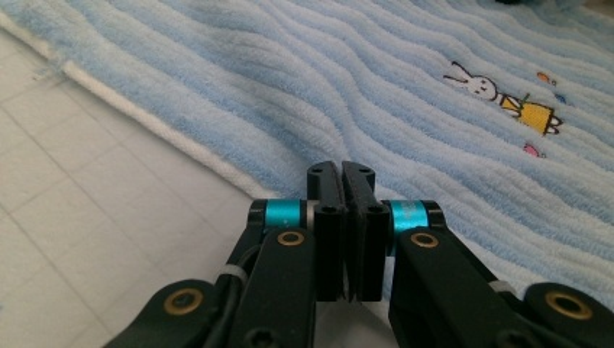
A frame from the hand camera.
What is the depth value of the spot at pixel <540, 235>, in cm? 11.0 cm.
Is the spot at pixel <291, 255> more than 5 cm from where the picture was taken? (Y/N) Y.
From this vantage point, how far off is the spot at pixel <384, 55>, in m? 0.172 m.
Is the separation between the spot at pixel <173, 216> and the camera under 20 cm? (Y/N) Y.
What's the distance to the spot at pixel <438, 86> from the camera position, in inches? 6.5 in.
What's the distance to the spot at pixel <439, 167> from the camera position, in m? 0.120 m.
